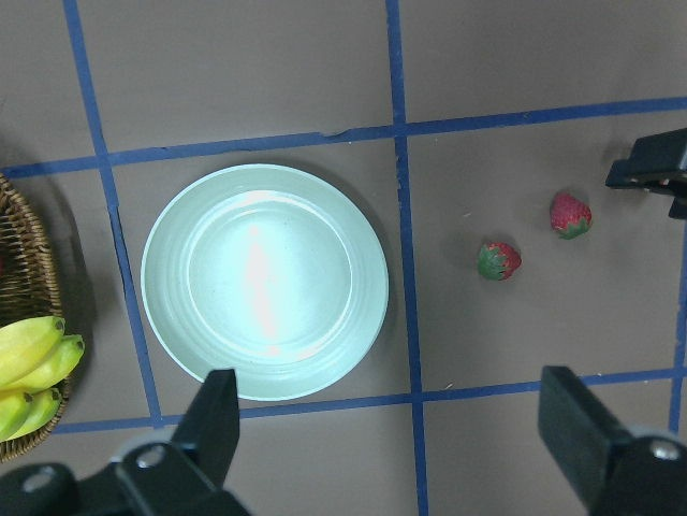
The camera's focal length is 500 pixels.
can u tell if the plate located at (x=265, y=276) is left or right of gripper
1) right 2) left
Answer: 2
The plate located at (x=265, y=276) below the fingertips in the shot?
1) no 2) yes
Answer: 1
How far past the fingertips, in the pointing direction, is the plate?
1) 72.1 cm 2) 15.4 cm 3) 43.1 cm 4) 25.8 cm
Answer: 4
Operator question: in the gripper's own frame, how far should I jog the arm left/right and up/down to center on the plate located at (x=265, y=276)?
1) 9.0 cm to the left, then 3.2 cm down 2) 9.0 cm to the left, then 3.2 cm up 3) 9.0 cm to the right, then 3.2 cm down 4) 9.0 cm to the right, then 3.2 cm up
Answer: 1
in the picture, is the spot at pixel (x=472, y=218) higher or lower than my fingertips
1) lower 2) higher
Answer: 2
